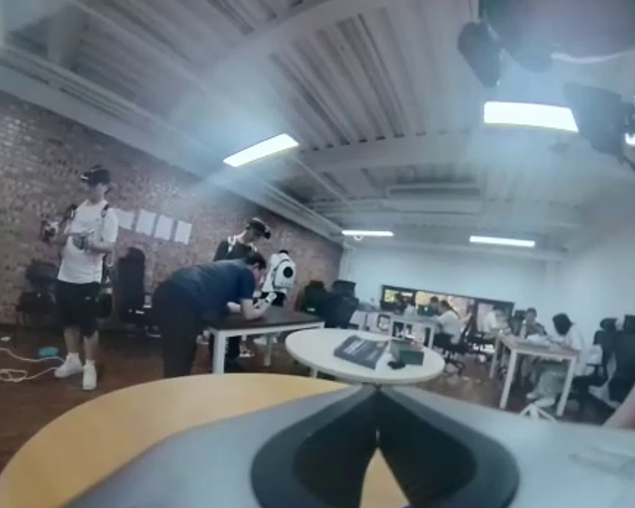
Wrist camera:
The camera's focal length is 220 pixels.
> Which one is more in the foreground, the surface at 321,390 or the surface at 467,215?
surface at 321,390
> What is the distance between the camera and the surface at 233,267? I need it in m.
1.50
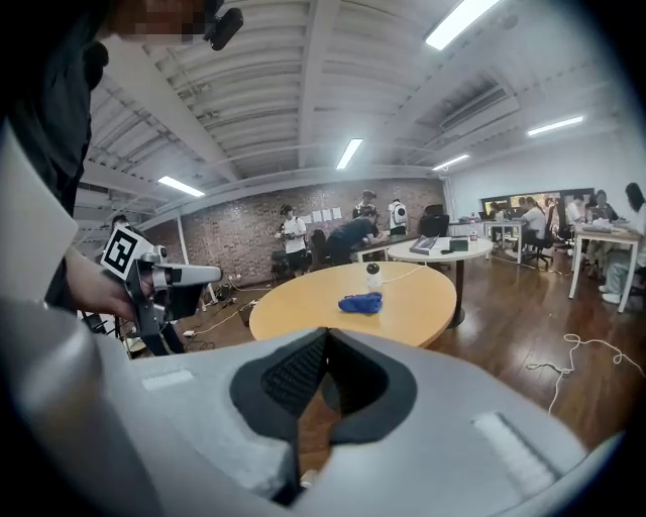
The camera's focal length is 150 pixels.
> Which one is more in the foreground, the surface at 339,221 or the surface at 451,344?
surface at 451,344
> What is the distance between the camera and the surface at 223,172? I need it in m.
2.49
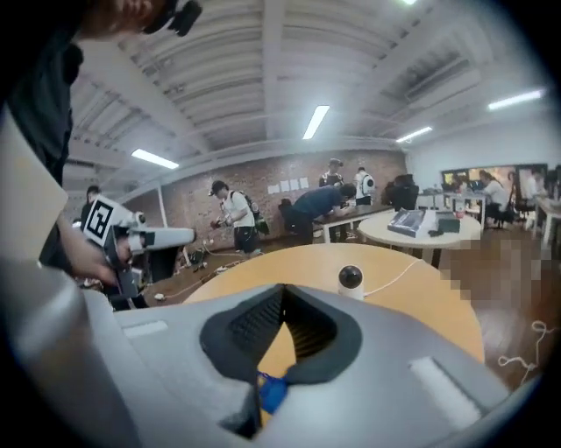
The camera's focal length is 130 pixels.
> Which one is more in the foreground, the surface at 352,167 or the surface at 202,136?
surface at 202,136
> What is the distance between the camera and the surface at 181,135? I need it in m.
1.73
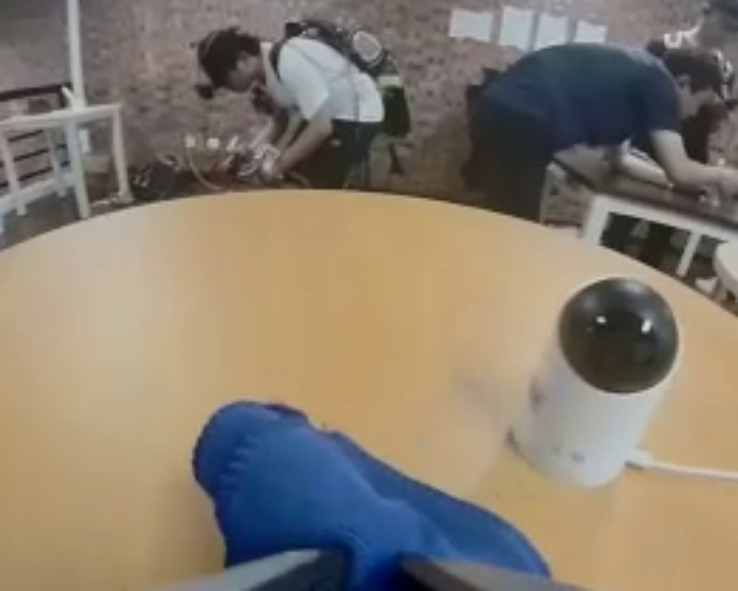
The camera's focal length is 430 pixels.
> Which one is more in the foreground, the surface at 114,43 or the surface at 733,516?
surface at 733,516
> What is the distance between the camera and the surface at 581,385? I need it in m.
0.19
